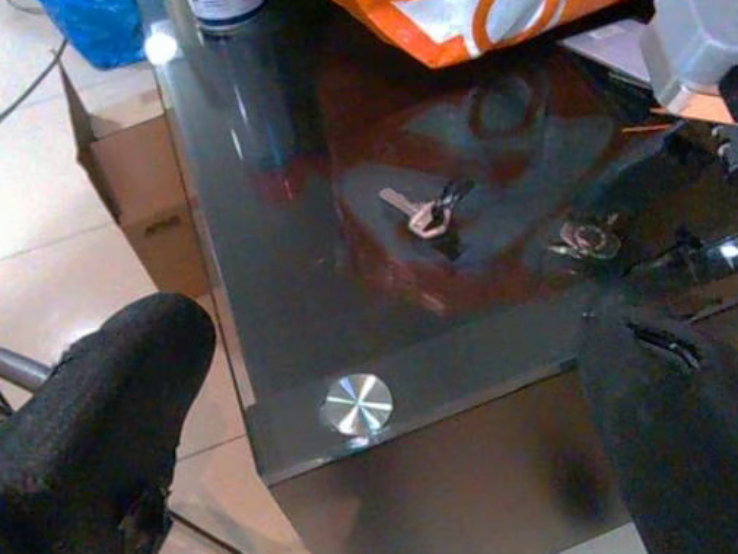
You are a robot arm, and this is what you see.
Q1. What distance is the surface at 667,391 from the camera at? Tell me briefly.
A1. Somewhere near 77 mm.

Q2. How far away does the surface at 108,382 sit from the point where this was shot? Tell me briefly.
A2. I'd say 69 mm.

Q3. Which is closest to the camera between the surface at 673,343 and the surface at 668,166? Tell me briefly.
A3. The surface at 673,343 is the nearer one.

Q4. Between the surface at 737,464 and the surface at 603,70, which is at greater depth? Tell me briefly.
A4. Probably the surface at 603,70.

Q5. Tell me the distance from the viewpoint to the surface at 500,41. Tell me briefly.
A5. The surface at 500,41 sits about 377 mm away.

